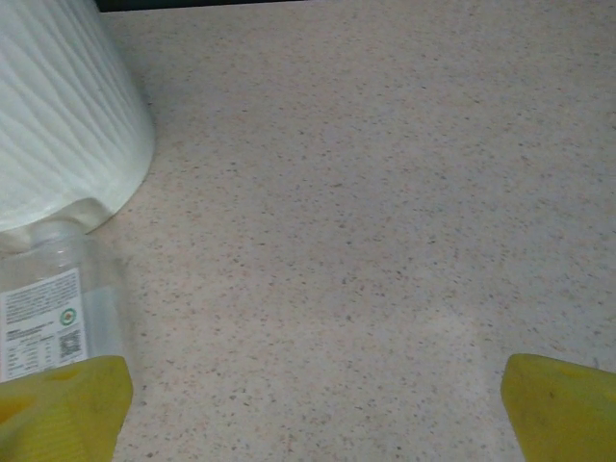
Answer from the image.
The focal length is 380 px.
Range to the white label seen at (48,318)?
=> ~27.3 cm
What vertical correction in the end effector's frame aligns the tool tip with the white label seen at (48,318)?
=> 10.3 cm down
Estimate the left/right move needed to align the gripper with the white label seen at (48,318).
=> 19.3 cm to the left
